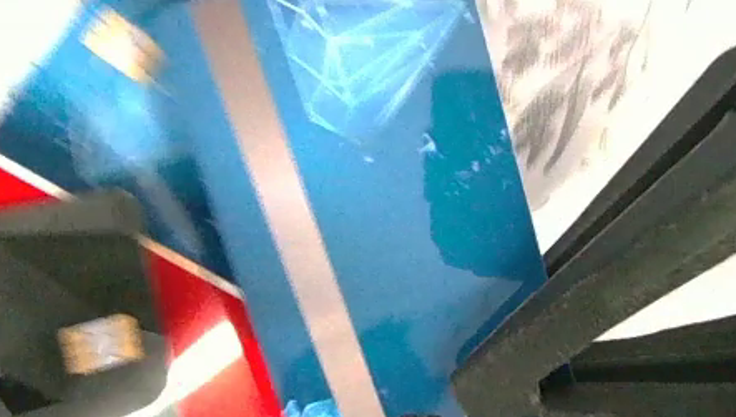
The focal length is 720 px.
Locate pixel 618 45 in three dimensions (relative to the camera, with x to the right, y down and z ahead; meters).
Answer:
(0.070, -0.045, 0.193)

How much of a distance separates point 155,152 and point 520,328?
2.98 inches

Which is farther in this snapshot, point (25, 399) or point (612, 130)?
point (612, 130)

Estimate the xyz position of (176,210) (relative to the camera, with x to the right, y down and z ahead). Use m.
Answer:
(-0.036, 0.000, 0.143)

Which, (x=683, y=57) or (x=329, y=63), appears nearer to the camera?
(x=329, y=63)

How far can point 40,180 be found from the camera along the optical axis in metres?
0.13

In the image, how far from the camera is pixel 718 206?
0.09 metres

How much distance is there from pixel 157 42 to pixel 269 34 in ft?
0.10

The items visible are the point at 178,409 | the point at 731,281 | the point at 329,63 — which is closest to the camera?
the point at 329,63

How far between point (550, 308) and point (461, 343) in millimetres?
25

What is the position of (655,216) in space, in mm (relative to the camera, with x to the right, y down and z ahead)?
(41, 1, 98)

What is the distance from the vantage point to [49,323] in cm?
13.4

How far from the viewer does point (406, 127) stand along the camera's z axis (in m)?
0.12

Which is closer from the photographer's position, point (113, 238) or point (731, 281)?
point (113, 238)

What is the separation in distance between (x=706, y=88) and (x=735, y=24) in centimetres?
12.1

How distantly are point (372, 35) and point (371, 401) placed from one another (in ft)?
0.21

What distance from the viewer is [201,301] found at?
14.7 cm

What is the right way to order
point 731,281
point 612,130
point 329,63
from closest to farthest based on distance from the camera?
point 329,63 < point 612,130 < point 731,281

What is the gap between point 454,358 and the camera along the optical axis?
13.1cm

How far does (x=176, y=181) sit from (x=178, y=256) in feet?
0.05

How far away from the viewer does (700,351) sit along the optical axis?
0.12 meters

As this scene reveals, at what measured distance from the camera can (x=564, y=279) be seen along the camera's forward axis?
0.365ft

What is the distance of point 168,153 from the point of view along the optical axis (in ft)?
0.47
